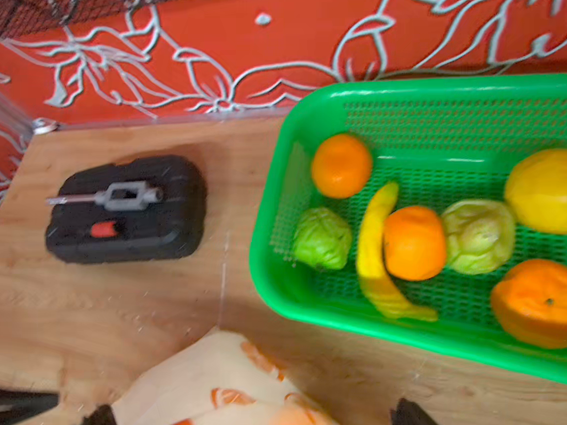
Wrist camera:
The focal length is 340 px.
Where should a robot be, left or right of the black tool case at 163,228, to push it away from the side edge of the picture it's nearest?
Answer:
Left
Would the yellow fruit at 554,189 have to move leftward in the picture to reach its centre?
Answer:
Yes
Would you be wrong to say the green basket at 411,338 is in neither the centre nor the right of the picture?
Answer:
Yes
Would shifting the gripper slightly rightward, as seen by the camera, bring it nearer to the yellow fruit at 554,189?
Answer:
Yes
